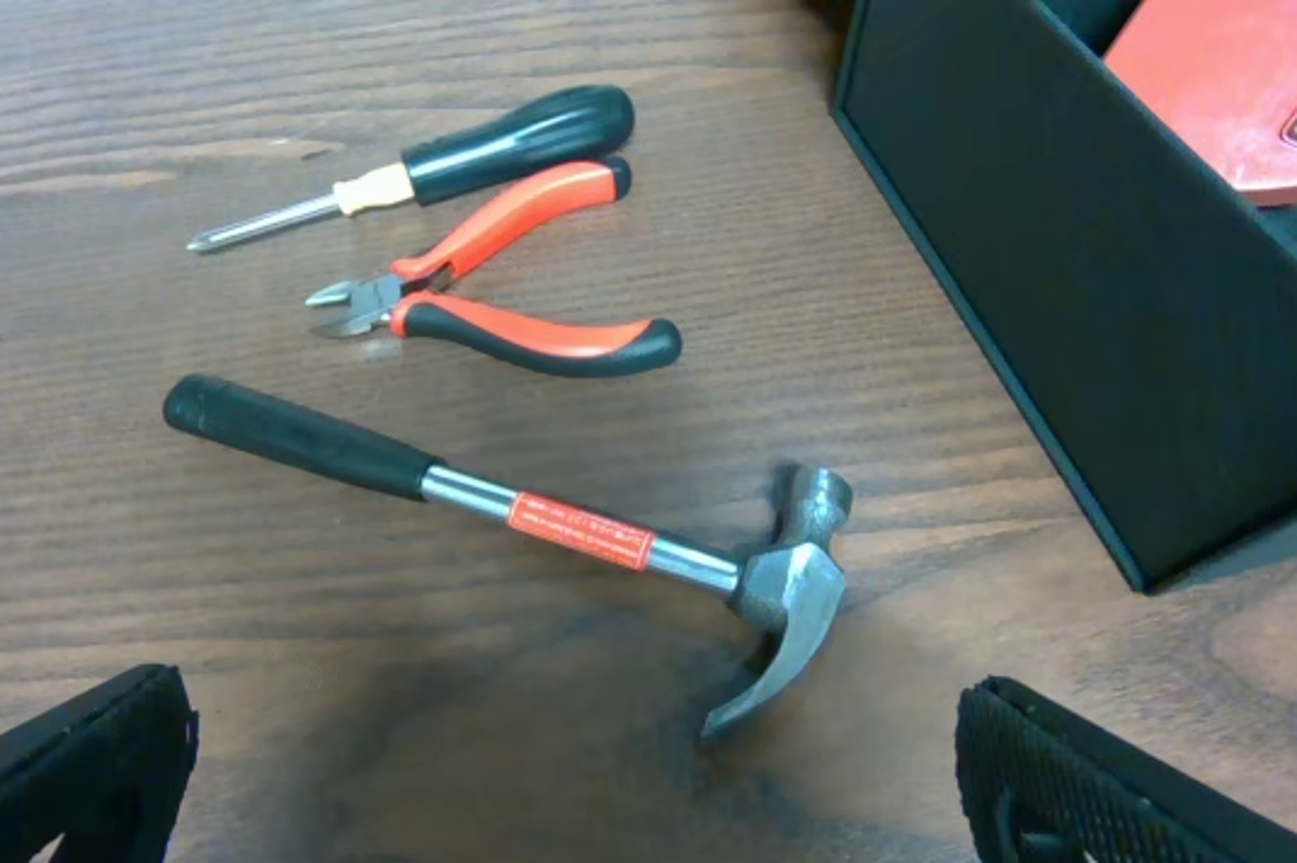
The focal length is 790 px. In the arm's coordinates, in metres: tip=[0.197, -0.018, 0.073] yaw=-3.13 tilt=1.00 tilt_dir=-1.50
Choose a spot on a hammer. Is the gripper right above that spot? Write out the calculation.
Hammer: pixel (779, 585)
Where the gripper would land: (603, 797)
Error right in the image ≈ 0.039 m
Error up in the image ≈ 0.042 m
Image right, in the arm's axes = (cos(yaw), sin(yaw)) = (cos(-3.13), sin(-3.13)) = (-1.000, -0.012)
Image up, in the arm's axes = (-sin(yaw), cos(yaw)) = (0.012, -1.000)
Move = error right × image right + error up × image up = 0.039 × (-1.000, -0.012) + 0.042 × (0.012, -1.000) = (-0.038, -0.042) m
Target = tip + move = (0.197, -0.018) + (-0.038, -0.042) = (0.159, -0.060) m
Distance to move = √((-0.038)² + (-0.042)²) = 0.057 m
Lined up (within 0.02 m)? 0.057 ≥ 0.02, so no
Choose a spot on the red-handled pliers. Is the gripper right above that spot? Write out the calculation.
Red-handled pliers: pixel (396, 301)
Where the gripper would land: (603, 797)
Error right in the image ≈ -0.059 m
Error up in the image ≈ 0.131 m
Image right, in the arm's axes = (cos(yaw), sin(yaw)) = (cos(-3.13), sin(-3.13)) = (-1.000, -0.012)
Image up, in the arm's axes = (-sin(yaw), cos(yaw)) = (0.012, -1.000)
Move = error right × image right + error up × image up = -0.059 × (-1.000, -0.012) + 0.131 × (0.012, -1.000) = (0.061, -0.130) m
Target = tip + move = (0.197, -0.018) + (0.061, -0.130) = (0.258, -0.148) m
Distance to move = √(0.061² + (-0.130)²) = 0.144 m
Lined up (within 0.02 m)? 0.144 ≥ 0.02, so no
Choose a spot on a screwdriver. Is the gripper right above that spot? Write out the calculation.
Screwdriver: pixel (575, 122)
Where the gripper would land: (603, 797)
Error right in the image ≈ -0.008 m
Error up in the image ≈ 0.195 m
Image right, in the arm's axes = (cos(yaw), sin(yaw)) = (cos(-3.13), sin(-3.13)) = (-1.000, -0.012)
Image up, in the arm's axes = (-sin(yaw), cos(yaw)) = (0.012, -1.000)
Move = error right × image right + error up × image up = -0.008 × (-1.000, -0.012) + 0.195 × (0.012, -1.000) = (0.010, -0.195) m
Target = tip + move = (0.197, -0.018) + (0.010, -0.195) = (0.207, -0.213) m
Distance to move = √(0.010² + (-0.195)²) = 0.195 m
Lined up (within 0.02 m)? 0.195 ≥ 0.02, so no
